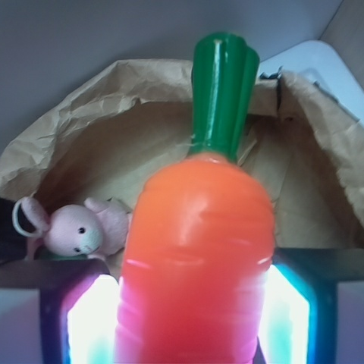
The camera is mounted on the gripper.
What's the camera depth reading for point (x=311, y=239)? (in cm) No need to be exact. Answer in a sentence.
Its depth is about 21 cm.
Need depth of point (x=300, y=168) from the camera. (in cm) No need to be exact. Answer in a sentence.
I'd say 22 cm.
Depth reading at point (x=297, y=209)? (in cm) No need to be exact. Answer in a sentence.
That's 21 cm.
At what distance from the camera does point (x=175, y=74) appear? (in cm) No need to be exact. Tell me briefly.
Approximately 13 cm.
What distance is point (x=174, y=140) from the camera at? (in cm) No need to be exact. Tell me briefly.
Roughly 23 cm from the viewpoint.
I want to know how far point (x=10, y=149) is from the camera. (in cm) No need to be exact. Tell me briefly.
Close to 14 cm.
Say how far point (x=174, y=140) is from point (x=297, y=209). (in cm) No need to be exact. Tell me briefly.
roughly 12 cm
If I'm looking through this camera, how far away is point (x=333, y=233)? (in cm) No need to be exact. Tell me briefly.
Somewhere near 21 cm.
